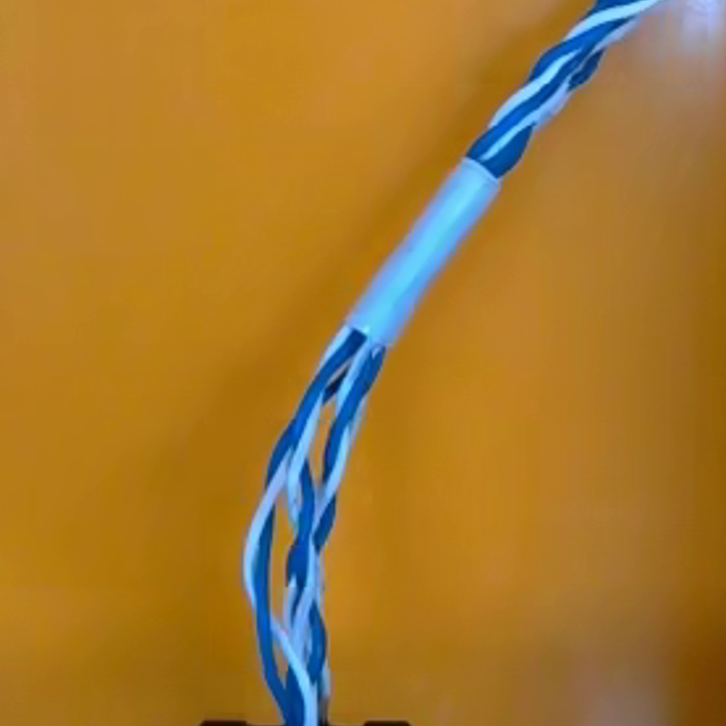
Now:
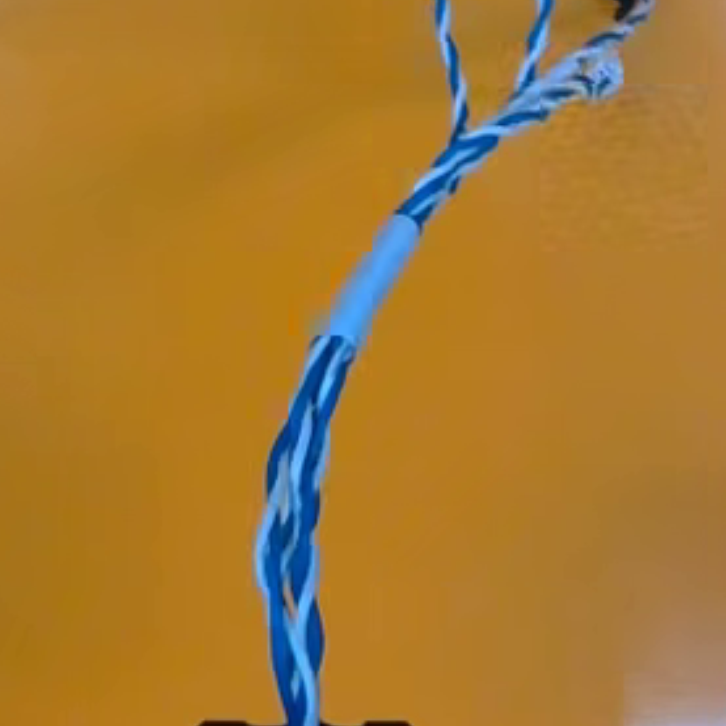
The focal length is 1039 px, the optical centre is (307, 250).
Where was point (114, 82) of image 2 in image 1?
out of view
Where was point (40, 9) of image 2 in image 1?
out of view
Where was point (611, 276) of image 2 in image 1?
out of view
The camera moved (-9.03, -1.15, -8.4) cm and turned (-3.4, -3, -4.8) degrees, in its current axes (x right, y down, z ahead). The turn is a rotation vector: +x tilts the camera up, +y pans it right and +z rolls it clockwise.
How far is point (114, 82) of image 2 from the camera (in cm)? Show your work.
In image 1: out of view, so can't triangulate
Depth: about 18.9 cm
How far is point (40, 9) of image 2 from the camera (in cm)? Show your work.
In image 1: out of view, so can't triangulate
Depth: about 18.6 cm
